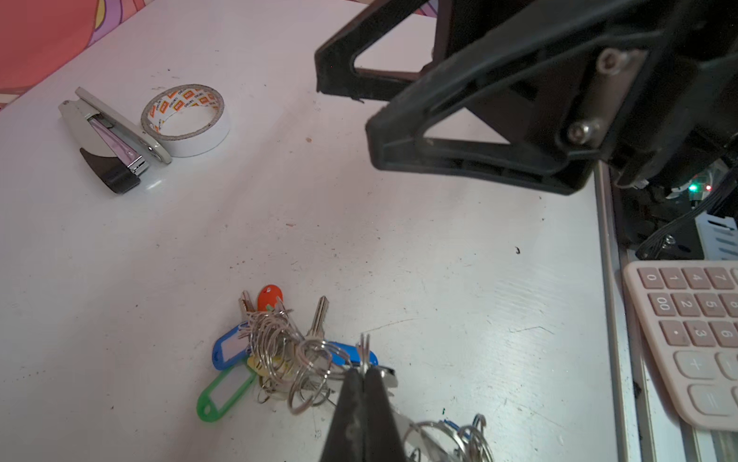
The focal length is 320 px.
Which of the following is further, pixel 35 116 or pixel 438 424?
pixel 35 116

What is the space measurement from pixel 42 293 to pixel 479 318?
1.236 ft

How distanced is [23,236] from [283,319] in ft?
0.891

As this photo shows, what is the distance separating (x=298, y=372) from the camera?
23.8 centimetres

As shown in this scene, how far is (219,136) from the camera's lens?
0.355 m

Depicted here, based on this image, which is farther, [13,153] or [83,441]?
[13,153]

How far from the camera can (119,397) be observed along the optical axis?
0.237m

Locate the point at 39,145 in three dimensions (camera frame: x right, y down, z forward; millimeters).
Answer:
(-381, -93, 350)

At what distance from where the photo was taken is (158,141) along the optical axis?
1.076ft

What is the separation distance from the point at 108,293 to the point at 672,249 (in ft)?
1.688

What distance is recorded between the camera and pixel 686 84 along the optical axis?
0.295 feet

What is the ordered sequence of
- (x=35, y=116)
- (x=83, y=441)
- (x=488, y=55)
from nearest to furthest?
(x=488, y=55)
(x=83, y=441)
(x=35, y=116)

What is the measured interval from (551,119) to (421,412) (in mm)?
210

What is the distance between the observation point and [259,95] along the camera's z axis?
40.3 centimetres

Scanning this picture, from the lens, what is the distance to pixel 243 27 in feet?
1.571

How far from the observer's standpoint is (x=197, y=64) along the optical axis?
1.411 ft

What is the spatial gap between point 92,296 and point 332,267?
0.207m

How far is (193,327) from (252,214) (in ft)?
0.354

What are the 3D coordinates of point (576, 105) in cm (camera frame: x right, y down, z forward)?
(6.6, -3.8, 10.1)

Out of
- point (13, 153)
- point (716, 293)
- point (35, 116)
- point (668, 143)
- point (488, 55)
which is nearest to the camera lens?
point (488, 55)

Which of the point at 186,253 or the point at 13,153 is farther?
the point at 13,153

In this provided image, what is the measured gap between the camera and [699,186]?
1.151 ft

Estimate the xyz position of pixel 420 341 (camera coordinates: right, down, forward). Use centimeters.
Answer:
(4.2, 8.3, 26.5)
